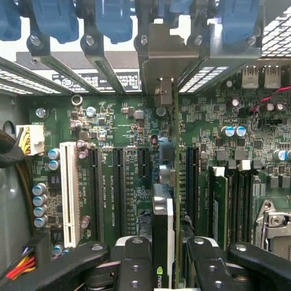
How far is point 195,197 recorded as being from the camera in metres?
0.20

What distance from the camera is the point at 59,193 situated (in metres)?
0.20

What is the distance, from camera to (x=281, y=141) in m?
0.20

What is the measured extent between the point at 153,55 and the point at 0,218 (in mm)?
161

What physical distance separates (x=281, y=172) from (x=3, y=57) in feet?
0.70

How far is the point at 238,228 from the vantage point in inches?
7.98

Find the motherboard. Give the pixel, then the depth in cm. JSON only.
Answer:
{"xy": [141, 152], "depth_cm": 19.8}

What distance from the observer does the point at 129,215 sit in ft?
0.68

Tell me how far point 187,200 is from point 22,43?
0.19 meters

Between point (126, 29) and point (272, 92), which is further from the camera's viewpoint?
point (272, 92)

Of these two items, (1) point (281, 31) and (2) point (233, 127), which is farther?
(2) point (233, 127)

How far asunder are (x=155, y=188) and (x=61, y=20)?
11.0 centimetres

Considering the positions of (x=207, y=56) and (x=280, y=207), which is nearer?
(x=207, y=56)

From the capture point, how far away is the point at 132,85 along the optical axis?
7.86 inches

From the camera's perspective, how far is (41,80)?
0.457ft

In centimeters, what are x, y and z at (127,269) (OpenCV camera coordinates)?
(-0.7, 4.4, 8.4)

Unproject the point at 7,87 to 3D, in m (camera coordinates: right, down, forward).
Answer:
(-0.088, -0.037, 0.155)

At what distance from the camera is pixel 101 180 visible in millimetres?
202
